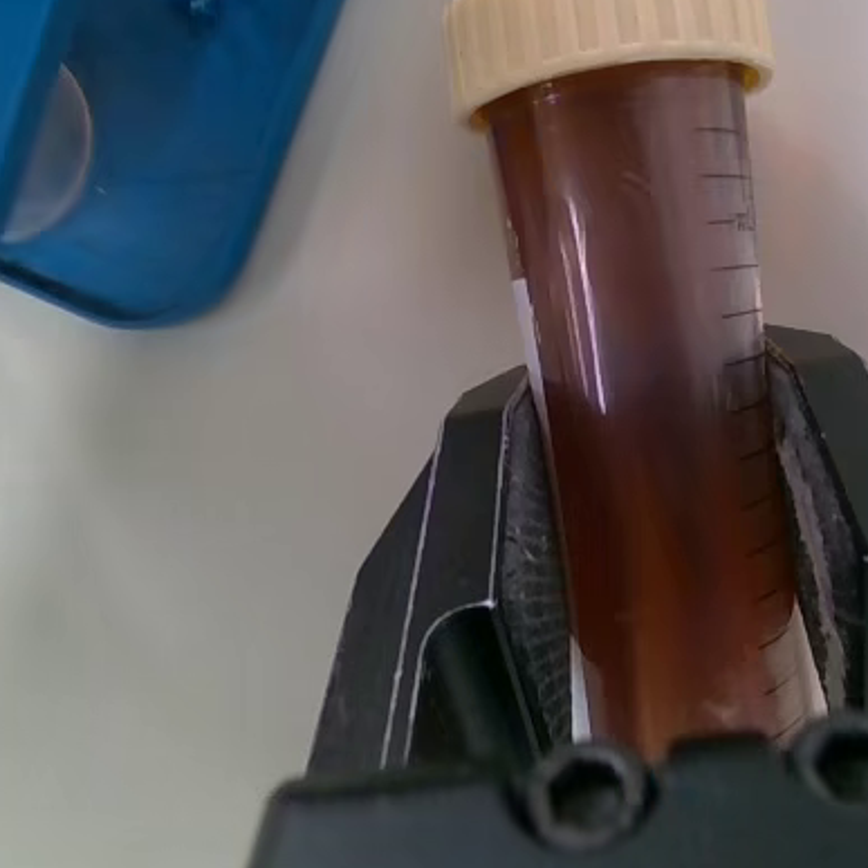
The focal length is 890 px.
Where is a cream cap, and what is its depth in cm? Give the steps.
Location: (620, 1)
Edges: (447, 39), (763, 1)
Size in the image = √((763 - 447)² + (39 - 1)²) = 318 px
Actual size ≈ 3.1 cm
Depth = focal length × actual size / size in the image = 890 × 3.1 / 318 = 8.7 cm
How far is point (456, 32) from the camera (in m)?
0.086
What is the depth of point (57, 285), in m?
0.115
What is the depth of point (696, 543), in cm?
8.5
